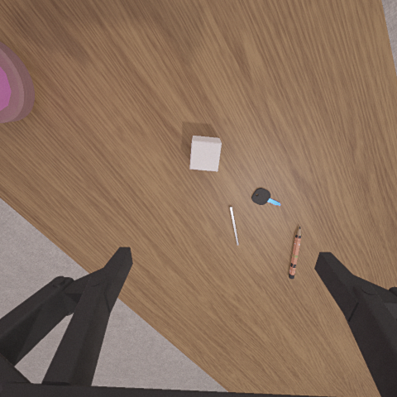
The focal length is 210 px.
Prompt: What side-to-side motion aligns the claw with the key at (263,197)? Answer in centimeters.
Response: 7.6 cm to the right.

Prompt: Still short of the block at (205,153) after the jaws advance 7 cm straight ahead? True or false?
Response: True.

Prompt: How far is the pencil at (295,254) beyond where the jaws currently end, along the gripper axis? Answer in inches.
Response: Around 7.6 in.

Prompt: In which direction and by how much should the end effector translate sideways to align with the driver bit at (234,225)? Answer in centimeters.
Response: 3.7 cm to the right.

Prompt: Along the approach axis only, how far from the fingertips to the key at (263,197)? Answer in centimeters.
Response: Around 19.7 cm.

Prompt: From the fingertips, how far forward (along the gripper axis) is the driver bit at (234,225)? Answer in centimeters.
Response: Around 19.5 cm.

